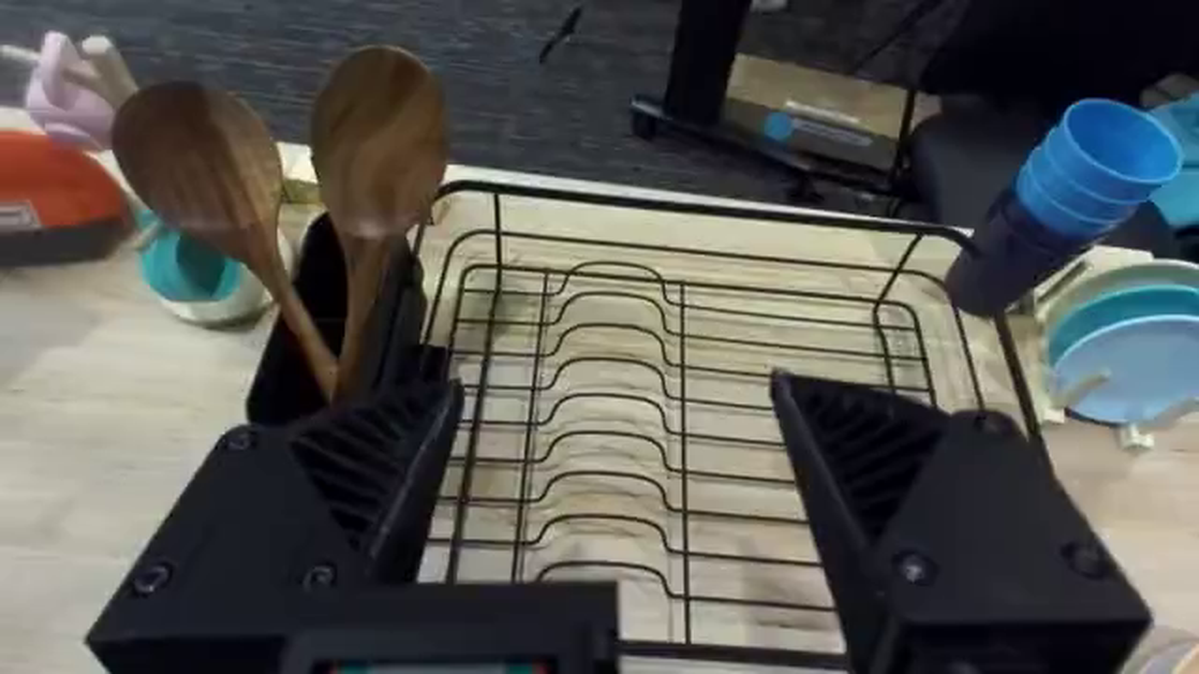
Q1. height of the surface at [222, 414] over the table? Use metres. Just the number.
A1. 0.000

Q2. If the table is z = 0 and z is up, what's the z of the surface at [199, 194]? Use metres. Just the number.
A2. 0.188

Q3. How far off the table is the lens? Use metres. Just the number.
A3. 0.466

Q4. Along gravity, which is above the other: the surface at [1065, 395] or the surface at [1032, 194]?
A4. surface at [1032, 194]

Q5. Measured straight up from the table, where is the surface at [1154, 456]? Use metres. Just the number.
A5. 0.000

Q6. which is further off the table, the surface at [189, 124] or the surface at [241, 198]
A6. surface at [189, 124]

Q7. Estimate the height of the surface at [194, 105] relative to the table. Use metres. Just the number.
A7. 0.222

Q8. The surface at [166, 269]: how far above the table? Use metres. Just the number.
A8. 0.081

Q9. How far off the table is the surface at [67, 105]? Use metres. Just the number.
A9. 0.175

